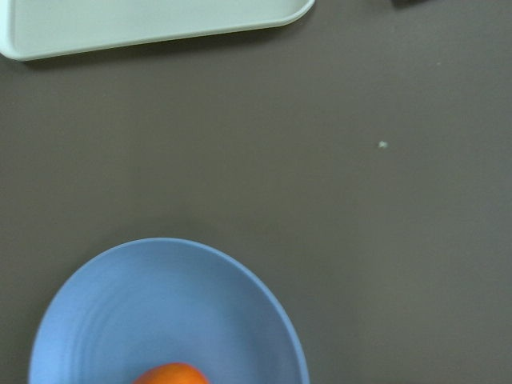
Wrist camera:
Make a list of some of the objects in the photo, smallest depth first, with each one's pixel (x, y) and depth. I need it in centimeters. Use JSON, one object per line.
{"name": "blue plate", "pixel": [138, 306], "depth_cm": 30.6}
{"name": "white tray", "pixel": [30, 30], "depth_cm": 35.1}

